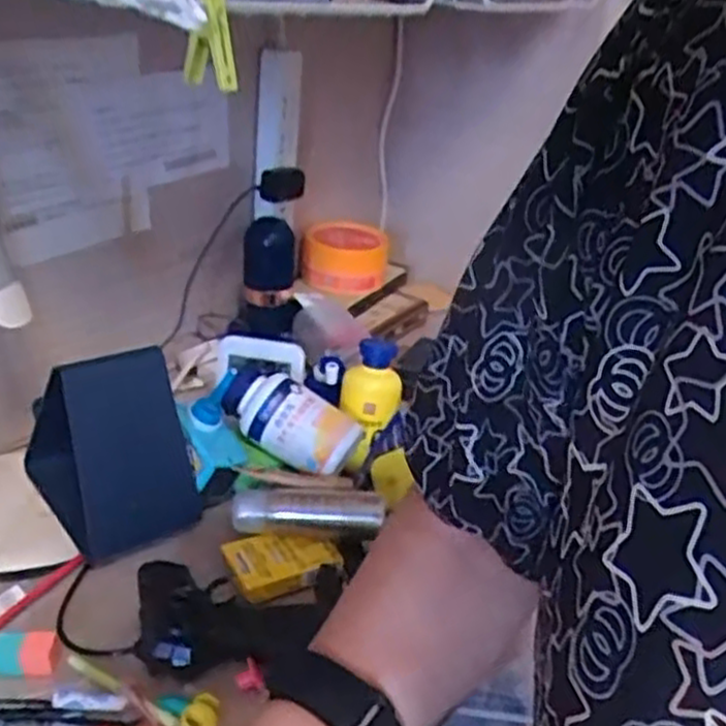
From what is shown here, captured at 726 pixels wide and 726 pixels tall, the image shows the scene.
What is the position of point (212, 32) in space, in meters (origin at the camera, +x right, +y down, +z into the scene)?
(-0.078, -0.171, 0.406)

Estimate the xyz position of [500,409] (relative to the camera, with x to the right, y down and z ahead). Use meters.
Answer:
(0.055, 0.019, 0.313)

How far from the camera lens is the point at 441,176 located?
108.0cm

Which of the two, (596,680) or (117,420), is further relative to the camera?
(117,420)

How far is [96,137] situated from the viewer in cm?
73.0

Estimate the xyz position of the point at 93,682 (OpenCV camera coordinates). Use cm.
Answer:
(-18.1, 21.4, 52.4)

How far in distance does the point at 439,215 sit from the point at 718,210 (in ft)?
2.982

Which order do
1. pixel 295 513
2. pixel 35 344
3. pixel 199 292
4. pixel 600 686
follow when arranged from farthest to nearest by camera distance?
pixel 199 292 → pixel 35 344 → pixel 295 513 → pixel 600 686

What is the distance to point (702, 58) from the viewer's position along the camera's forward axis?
222mm

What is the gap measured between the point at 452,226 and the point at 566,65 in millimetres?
255

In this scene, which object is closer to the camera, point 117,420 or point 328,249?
point 117,420

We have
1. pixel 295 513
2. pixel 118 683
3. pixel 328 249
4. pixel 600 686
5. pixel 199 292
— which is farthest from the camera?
pixel 328 249

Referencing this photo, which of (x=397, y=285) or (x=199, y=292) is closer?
(x=199, y=292)

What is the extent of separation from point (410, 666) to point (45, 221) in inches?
22.13

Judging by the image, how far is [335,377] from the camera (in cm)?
74.7

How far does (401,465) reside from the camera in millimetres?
706

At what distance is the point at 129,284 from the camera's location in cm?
81.2

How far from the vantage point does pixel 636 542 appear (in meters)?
0.200

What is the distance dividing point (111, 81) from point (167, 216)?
5.88 inches

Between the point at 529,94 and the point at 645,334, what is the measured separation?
0.876m

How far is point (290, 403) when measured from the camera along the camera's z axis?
2.230ft

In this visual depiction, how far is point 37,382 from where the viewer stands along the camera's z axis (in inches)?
30.35

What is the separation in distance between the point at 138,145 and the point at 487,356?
577 mm
